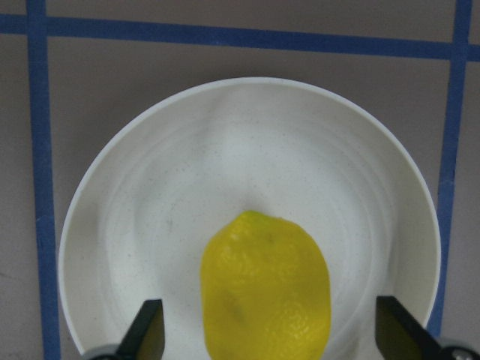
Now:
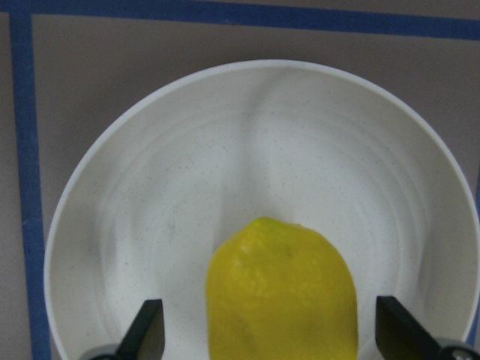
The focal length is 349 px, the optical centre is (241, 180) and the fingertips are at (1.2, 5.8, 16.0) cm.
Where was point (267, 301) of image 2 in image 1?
[252, 278]
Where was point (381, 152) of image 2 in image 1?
[352, 156]
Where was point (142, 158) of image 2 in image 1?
[144, 162]
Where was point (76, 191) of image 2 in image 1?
[87, 191]
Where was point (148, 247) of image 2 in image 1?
[149, 241]
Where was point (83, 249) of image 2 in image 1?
[92, 242]
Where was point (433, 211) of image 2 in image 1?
[399, 207]
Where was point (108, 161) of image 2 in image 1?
[114, 164]
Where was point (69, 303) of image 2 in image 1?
[79, 290]
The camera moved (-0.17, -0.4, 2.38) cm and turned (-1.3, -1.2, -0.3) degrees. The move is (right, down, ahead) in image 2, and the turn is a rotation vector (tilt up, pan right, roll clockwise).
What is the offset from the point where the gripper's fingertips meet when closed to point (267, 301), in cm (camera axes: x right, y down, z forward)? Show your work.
Same point in image 1: (252, 278)
Lens distortion: small
Without the rotation = (252, 278) rotated by (1.3, 1.2, 0.3) degrees = (259, 270)
Shift in y = 270 - 301 = -31 px
Pixels from centre = 270 - 180 = 90 px
Depth = (focal length * move down - pixels from centre * move ahead) / shift = (349 * (-0.4) - 90 * 2.38) / (-31) = (-139.6 - 214.2) / (-31) = -353.8 / (-31) = 11.4 cm
Right of the camera = (x - centre x) * depth / focal length = (267 - 241) * 11.4 / 349 = 0.8 cm
Down from the camera = (y - centre y) * depth / focal length = (301 - 180) * 11.4 / 349 = 4.0 cm
From the fingertips = (right, down, depth) - fingertips = (0.8, 4.0, 11.4) - (1.2, 5.8, 16.0) = (-0.4, -1.8, -4.6) cm
Between the fingers? no
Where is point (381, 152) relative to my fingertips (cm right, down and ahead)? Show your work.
Same point in image 1: (352, 156)
Lens distortion: small
Without the rotation = (352, 156) rotated by (1.3, 1.2, 0.3) degrees = (360, 148)
Shift in x = 360 - 381 = -21 px
Pixels from centre = 360 - 241 = 119 px
Depth = (focal length * move right - pixels from centre * move ahead) / shift = (349 * (-0.17) - 119 * 2.38) / (-21) = (-59.33 - 283.22) / (-21) = -342.55 / (-21) = 16.3 cm
Right of the camera = (x - centre x) * depth / focal length = (381 - 241) * 16.3 / 349 = 6.5 cm
Down from the camera = (y - centre y) * depth / focal length = (152 - 180) * 16.3 / 349 = -1.3 cm
From the fingertips = (right, down, depth) - fingertips = (6.5, -1.3, 16.3) - (1.2, 5.8, 16.0) = (5.3, -7.1, 0.3) cm
Between the fingers? no
